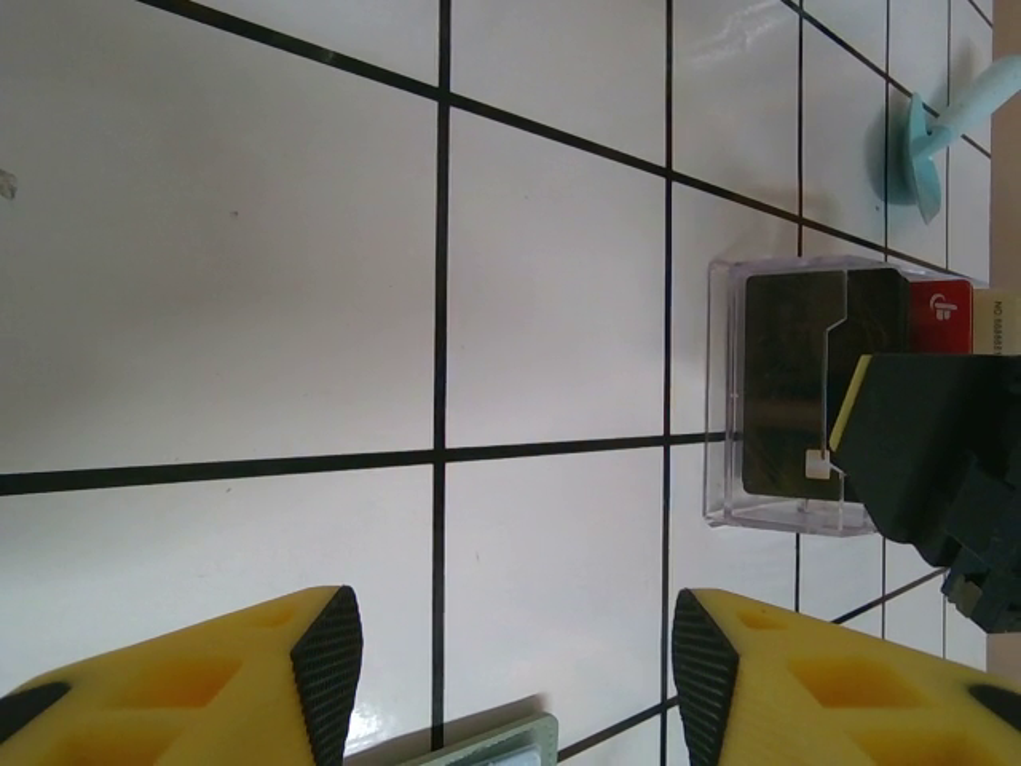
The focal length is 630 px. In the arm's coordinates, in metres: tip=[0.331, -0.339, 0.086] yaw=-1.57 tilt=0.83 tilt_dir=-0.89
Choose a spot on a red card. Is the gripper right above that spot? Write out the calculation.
Red card: at (945, 335)
Where the gripper would land: (310, 533)
Error right in the image: about 0.222 m
Error up in the image: about 0.058 m
Image right, in the arm's axes = (cos(yaw), sin(yaw)) = (cos(-1.57), sin(-1.57)) = (0.001, -1.000)
Image up, in the arm's axes = (-sin(yaw), cos(yaw)) = (1.000, 0.001)
Move = error right * image right + error up * image up = 0.222 * (0.001, -1.000) + 0.058 * (1.000, 0.001) = (0.058, -0.222) m
Goal = tip + move = (0.331, -0.339) + (0.058, -0.222) = (0.389, -0.561) m
Distance to move = sqrt(0.058^2 + (-0.222)^2) = 0.229 m
Lined up (within 0.02 m)? 0.229 >= 0.02, so no
